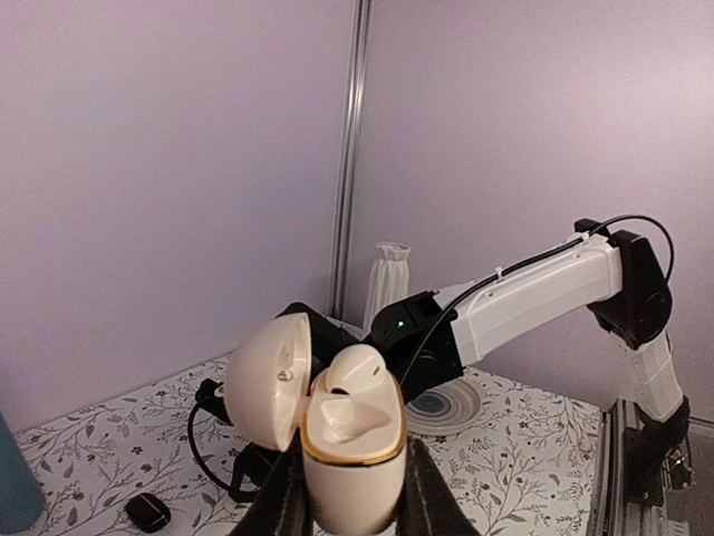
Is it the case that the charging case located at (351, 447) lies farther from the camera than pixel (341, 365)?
no
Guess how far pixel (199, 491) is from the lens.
391 mm
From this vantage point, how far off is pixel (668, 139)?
513 mm
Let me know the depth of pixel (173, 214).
578 mm
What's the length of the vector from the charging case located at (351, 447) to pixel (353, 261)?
912 mm
